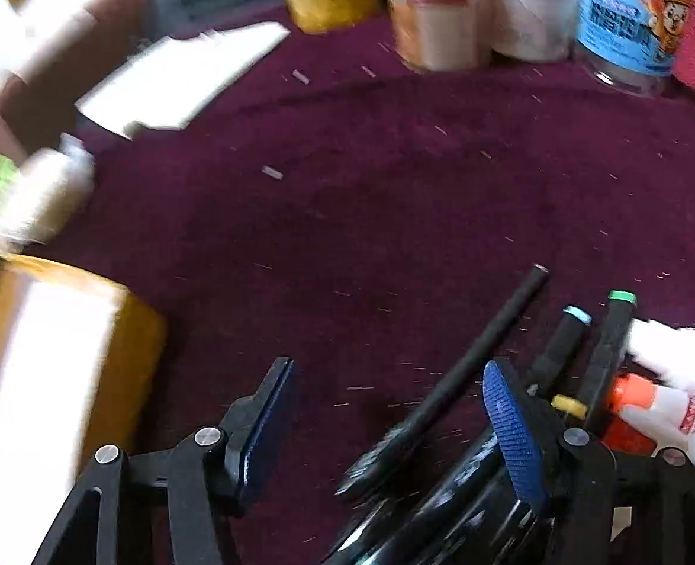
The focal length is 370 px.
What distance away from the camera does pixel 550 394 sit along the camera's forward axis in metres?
0.12

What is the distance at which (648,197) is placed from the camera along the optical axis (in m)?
0.16

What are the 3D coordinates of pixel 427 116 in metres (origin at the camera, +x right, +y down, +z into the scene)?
(0.054, -0.116, 0.233)

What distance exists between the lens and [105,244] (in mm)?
255

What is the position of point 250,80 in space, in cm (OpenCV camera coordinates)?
(-10.3, -20.1, 31.9)

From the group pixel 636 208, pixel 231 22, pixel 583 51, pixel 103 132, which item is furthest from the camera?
pixel 231 22

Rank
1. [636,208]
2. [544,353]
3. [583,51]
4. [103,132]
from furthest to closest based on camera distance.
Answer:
[103,132] → [583,51] → [636,208] → [544,353]

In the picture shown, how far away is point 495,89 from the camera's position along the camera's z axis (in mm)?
233

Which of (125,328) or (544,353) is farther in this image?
(125,328)

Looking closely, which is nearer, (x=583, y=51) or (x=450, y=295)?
(x=450, y=295)

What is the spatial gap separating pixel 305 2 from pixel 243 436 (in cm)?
43.2

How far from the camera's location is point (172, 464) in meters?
0.07

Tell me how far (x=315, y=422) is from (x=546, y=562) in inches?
4.94

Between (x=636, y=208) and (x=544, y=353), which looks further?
(x=636, y=208)

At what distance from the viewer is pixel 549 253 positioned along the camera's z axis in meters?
0.17

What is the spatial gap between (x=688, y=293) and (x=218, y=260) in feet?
0.91

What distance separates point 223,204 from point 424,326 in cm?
15.8

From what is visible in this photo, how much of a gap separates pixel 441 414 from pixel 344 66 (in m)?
0.30

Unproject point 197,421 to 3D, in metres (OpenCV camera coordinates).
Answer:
(-0.080, 0.072, 0.169)

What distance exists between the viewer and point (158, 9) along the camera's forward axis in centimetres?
102.5

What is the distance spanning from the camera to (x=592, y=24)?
184 millimetres

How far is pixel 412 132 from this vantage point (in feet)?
0.75

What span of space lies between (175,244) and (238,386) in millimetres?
116
